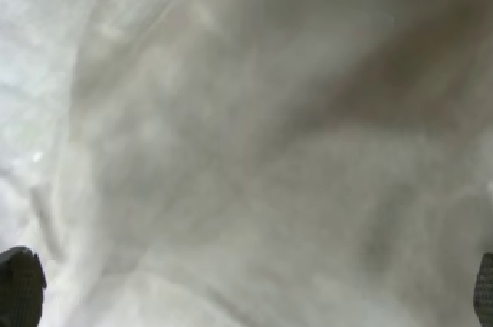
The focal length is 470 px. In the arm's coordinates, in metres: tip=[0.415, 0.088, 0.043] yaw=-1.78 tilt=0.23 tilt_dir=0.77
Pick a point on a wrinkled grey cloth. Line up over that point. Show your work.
Wrinkled grey cloth: at (393, 85)
Spot straight below the gripper: (291, 170)
Gap right in the picture ≈ 0.027 m
Gap up in the picture ≈ 0.028 m
Picture right, in the arm's axes = (cos(yaw), sin(yaw)) = (cos(-1.78), sin(-1.78)) = (-0.208, -0.978)
Picture up, in the arm's axes = (-sin(yaw), cos(yaw)) = (0.978, -0.208)
Move = gap right · picture right + gap up · picture up = 0.027 · (-0.208, -0.978) + 0.028 · (0.978, -0.208) = (0.022, -0.032) m
New position = tip + move = (0.415, 0.088) + (0.022, -0.032) = (0.437, 0.056) m
Length of the move = √(0.022² + (-0.032)²) = 0.039 m
Lined up to begin with (within 0.02 m)? 0.039 ≥ 0.02, so no
